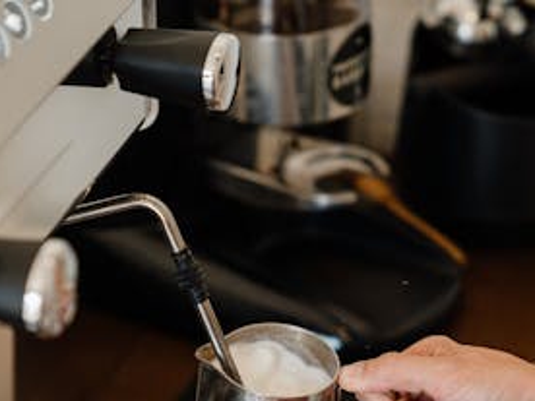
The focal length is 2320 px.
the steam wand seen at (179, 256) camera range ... 128 cm
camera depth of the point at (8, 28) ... 113 cm
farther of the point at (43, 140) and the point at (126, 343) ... the point at (126, 343)
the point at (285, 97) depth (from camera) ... 179 cm
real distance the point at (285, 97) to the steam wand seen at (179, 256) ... 53 cm
